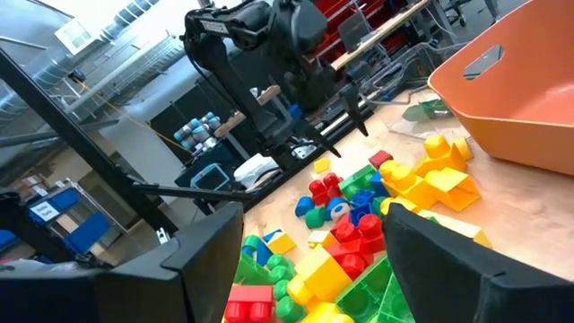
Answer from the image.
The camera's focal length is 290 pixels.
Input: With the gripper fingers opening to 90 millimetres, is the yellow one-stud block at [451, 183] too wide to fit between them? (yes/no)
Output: no
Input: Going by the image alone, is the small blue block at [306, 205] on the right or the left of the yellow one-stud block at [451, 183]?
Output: left
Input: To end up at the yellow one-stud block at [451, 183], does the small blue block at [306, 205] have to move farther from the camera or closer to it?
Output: closer
